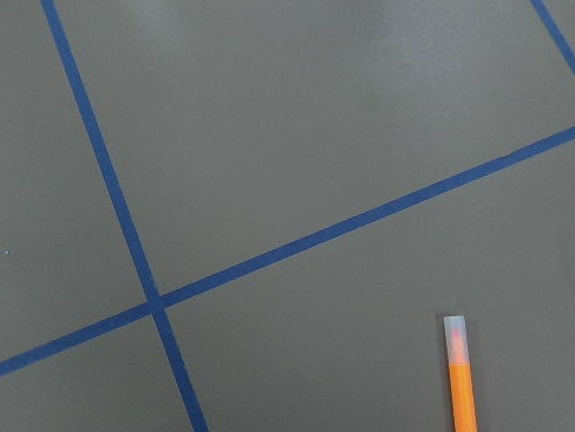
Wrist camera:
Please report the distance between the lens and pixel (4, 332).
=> 42.5 centimetres
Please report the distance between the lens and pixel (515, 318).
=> 41.8 centimetres
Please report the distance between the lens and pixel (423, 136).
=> 45.2 centimetres
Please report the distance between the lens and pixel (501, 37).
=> 47.1 centimetres
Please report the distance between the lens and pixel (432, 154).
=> 44.9 centimetres
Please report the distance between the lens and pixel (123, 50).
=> 47.5 centimetres
